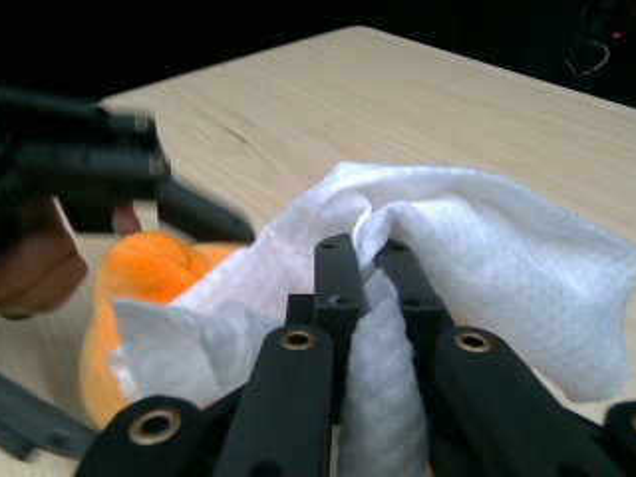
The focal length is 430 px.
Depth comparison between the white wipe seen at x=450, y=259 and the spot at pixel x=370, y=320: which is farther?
white wipe seen at x=450, y=259

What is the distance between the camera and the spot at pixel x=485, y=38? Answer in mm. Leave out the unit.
1480

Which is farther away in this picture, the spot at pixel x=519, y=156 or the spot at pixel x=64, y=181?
spot at pixel x=519, y=156

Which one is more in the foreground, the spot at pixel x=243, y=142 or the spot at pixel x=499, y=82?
spot at pixel x=243, y=142

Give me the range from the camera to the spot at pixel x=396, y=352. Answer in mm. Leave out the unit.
73

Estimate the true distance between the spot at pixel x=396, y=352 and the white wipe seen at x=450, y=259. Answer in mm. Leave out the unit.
36

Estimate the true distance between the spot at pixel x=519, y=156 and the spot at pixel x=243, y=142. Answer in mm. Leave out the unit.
252

